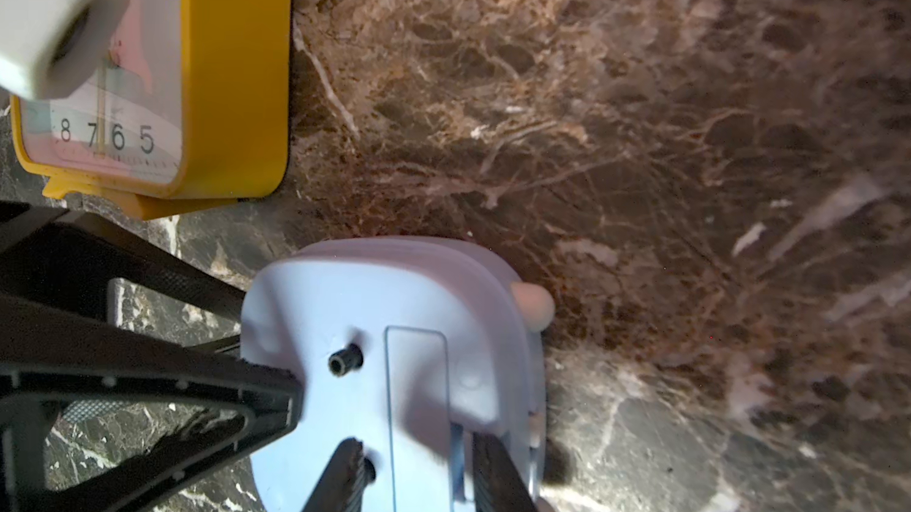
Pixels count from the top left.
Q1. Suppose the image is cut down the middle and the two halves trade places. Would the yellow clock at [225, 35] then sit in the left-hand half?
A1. no

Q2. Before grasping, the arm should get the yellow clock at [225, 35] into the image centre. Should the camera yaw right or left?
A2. left

